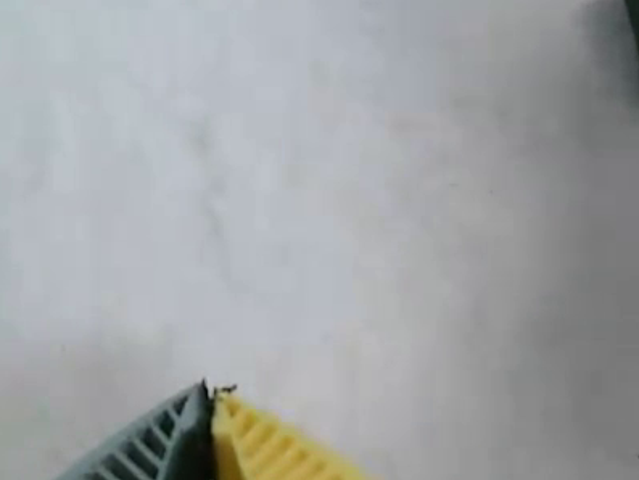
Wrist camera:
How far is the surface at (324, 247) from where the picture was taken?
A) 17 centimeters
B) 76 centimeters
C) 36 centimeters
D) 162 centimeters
A) 17 centimeters
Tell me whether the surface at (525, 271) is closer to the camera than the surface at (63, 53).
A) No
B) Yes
B) Yes
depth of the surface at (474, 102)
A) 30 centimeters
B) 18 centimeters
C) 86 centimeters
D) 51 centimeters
B) 18 centimeters
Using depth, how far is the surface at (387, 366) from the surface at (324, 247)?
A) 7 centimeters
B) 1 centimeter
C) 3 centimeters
C) 3 centimeters
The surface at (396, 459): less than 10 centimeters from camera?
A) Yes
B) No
B) No
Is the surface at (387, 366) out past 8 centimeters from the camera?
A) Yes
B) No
A) Yes
